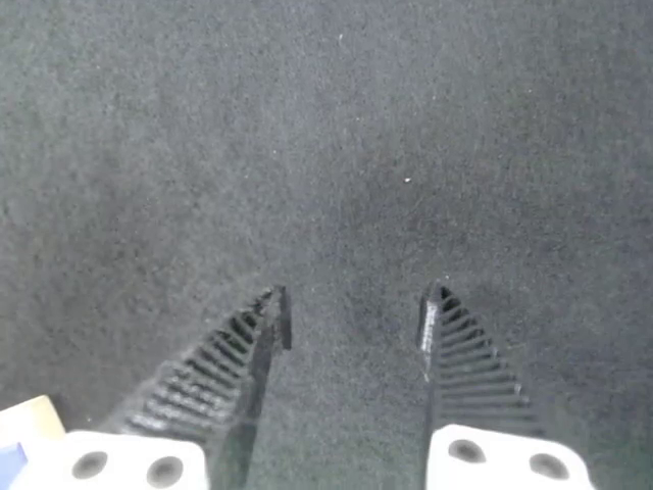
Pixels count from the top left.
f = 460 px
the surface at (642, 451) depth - 147 millimetres
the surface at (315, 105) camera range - 143 millimetres
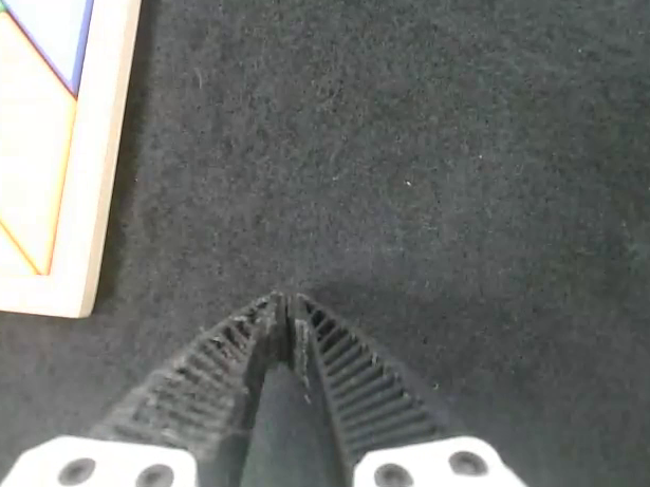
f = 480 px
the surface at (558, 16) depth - 145 millimetres
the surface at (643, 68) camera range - 145 millimetres
